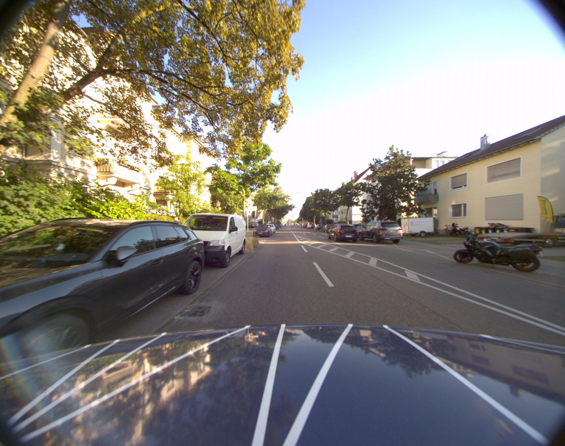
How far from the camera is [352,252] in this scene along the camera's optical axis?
1150cm

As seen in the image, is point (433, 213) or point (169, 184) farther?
point (433, 213)

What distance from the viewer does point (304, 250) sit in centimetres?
1224

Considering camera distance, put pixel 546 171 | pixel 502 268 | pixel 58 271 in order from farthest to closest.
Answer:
pixel 546 171, pixel 502 268, pixel 58 271

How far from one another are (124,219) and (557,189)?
27.6 metres

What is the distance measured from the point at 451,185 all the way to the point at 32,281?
30.1m

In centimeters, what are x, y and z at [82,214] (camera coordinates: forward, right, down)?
(798, -807, -42)

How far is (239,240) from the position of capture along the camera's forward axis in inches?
349

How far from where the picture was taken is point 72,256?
3295 mm

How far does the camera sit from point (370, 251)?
468 inches

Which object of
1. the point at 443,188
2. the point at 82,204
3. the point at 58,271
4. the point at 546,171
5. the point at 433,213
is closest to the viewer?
the point at 58,271

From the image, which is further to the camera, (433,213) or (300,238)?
(433,213)

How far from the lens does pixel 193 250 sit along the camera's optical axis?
444 cm

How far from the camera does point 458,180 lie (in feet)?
70.9

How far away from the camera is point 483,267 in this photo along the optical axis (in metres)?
7.69

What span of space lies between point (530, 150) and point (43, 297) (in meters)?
25.7

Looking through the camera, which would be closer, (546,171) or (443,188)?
(546,171)

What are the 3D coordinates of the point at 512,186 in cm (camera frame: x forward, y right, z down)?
(1638, 1887, -318)

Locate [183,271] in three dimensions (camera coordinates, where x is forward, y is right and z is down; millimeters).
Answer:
(3912, -1974, 904)

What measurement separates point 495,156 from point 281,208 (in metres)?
42.0

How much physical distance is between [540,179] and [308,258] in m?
19.1

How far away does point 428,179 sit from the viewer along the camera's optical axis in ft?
71.2

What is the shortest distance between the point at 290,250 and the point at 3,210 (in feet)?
33.4
